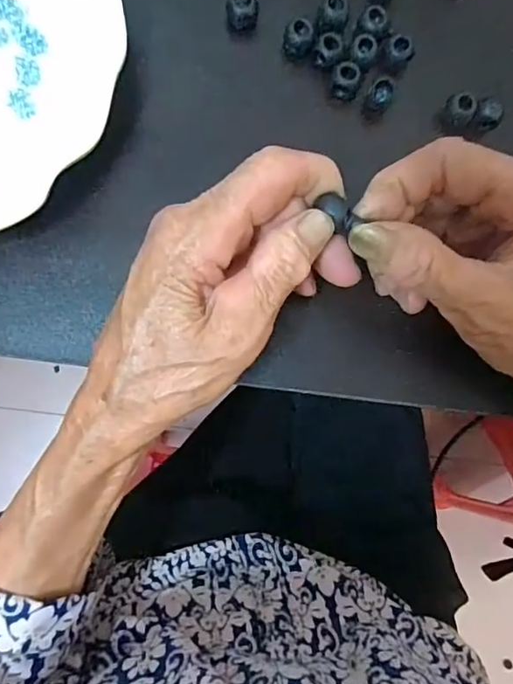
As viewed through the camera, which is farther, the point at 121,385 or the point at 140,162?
the point at 140,162

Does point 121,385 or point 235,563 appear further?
point 235,563

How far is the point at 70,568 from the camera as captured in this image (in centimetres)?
23.7

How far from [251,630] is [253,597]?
2.5cm

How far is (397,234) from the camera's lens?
0.189 m

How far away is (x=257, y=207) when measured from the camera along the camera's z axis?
185mm

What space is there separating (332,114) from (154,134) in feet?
0.308

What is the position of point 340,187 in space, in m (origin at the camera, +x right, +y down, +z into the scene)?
(0.033, -0.061, 0.200)

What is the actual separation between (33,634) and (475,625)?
98.3 cm

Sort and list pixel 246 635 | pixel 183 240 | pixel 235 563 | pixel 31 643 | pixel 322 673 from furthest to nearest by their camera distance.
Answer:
pixel 235 563 → pixel 246 635 → pixel 322 673 → pixel 31 643 → pixel 183 240

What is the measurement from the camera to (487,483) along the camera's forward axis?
923 millimetres

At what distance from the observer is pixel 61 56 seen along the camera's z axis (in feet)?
0.794

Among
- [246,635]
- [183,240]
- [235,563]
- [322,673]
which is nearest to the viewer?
[183,240]

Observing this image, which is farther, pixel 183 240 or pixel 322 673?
pixel 322 673

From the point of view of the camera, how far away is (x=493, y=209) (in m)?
0.191

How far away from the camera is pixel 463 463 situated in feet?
3.093

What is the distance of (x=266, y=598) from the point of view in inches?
13.20

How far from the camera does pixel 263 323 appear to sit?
0.186 m

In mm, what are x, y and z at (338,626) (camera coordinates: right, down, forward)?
(52, 179, 318)

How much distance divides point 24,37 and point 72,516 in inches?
8.89

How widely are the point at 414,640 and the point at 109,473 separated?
0.216m

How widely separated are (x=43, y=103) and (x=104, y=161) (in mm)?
38

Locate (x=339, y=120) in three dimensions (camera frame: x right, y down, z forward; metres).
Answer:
(0.044, -0.117, 0.269)
